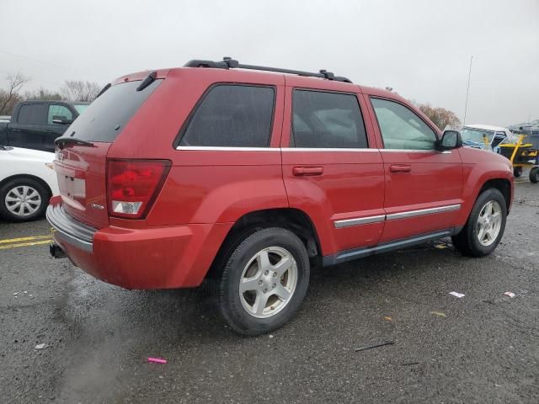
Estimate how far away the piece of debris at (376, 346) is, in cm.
286.3
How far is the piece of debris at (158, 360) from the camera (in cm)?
266.2
